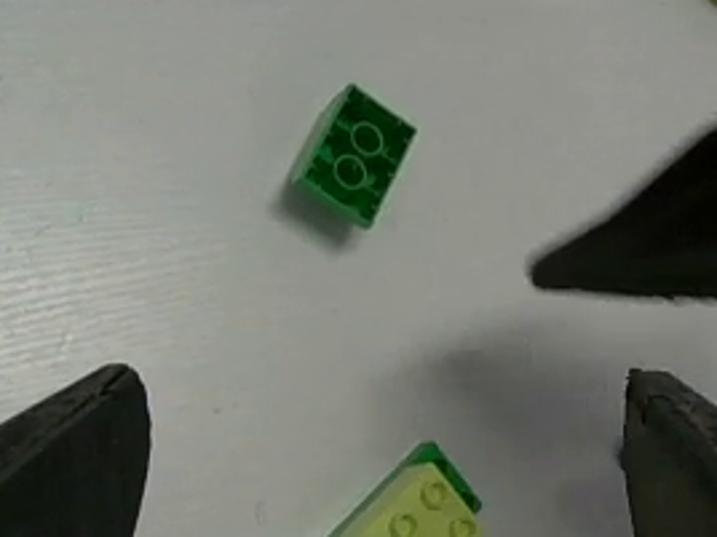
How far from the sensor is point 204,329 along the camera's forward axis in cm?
36.5

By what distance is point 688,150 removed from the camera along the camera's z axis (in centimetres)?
31.1

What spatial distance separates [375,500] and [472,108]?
6.93 inches

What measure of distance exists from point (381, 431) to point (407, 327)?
1.66 inches

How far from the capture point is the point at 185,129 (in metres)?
0.383

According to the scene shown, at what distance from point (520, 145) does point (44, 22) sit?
0.200m

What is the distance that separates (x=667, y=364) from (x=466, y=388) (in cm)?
10.6

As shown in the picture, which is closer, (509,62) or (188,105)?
(188,105)

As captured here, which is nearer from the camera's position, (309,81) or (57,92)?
(57,92)

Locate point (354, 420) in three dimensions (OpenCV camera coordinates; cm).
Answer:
(-0.1, 5.5, 38.1)

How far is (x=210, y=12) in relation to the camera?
0.401 m

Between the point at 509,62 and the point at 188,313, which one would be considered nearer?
the point at 188,313

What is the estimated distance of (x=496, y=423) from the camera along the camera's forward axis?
40.8 cm

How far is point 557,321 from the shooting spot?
1.428ft

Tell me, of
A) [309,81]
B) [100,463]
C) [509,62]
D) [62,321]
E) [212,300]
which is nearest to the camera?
[100,463]

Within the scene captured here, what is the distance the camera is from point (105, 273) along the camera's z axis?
1.164ft

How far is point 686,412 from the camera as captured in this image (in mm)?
120

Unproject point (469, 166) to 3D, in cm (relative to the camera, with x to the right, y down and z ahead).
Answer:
(4.7, -4.2, 43.7)

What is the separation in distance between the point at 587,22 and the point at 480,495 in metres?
0.233

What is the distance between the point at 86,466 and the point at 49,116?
0.844ft

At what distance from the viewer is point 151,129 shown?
14.83 inches

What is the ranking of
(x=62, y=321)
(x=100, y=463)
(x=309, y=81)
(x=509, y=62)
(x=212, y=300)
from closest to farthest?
(x=100, y=463) → (x=62, y=321) → (x=212, y=300) → (x=309, y=81) → (x=509, y=62)

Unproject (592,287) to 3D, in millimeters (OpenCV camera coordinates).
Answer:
(69, 6, 307)
